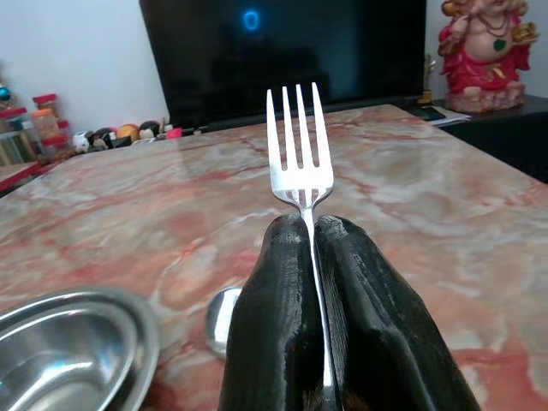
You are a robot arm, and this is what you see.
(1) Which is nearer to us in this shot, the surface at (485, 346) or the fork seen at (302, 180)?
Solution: the fork seen at (302, 180)
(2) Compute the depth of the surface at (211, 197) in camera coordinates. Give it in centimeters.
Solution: 51.7 cm
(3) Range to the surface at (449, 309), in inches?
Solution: 9.9 in
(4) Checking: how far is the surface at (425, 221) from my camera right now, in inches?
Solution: 14.2 in
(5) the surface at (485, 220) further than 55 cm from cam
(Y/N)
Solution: N
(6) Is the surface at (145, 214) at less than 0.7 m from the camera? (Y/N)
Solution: Y
